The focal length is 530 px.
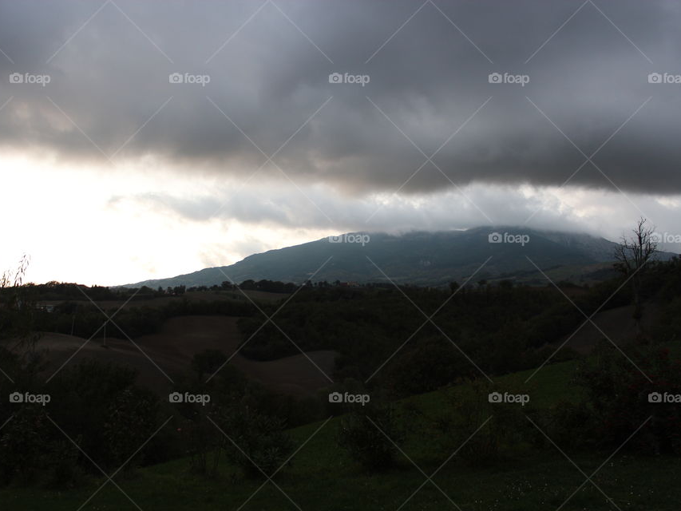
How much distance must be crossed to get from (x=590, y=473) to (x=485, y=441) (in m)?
2.79

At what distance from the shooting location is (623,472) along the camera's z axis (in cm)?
1176

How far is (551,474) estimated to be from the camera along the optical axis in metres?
12.3

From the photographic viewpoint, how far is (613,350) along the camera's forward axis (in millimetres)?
15242

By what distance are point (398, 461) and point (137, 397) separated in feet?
44.5

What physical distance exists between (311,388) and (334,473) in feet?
145

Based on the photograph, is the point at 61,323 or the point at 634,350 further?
the point at 61,323

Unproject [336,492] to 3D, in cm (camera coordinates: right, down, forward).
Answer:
(-10, 579, 1299)

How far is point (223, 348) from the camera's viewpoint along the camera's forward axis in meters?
72.9

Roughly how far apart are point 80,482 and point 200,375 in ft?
140

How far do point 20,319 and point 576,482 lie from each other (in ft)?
60.5

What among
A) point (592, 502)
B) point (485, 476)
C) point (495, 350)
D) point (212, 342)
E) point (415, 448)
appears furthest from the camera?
point (212, 342)

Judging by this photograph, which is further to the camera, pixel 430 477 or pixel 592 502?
pixel 430 477

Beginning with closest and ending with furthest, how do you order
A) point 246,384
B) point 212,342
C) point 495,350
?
point 246,384 → point 495,350 → point 212,342

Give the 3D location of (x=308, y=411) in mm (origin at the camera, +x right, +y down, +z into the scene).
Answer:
(-2537, 12364, 42061)

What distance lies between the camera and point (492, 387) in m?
14.6

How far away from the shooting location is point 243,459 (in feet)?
49.9

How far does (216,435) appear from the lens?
16232mm

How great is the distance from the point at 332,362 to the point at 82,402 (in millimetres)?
46569

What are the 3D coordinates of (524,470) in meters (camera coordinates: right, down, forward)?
(4.49, 5.27, 13.07)

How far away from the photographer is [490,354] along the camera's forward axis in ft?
168

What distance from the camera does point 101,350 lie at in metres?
58.6
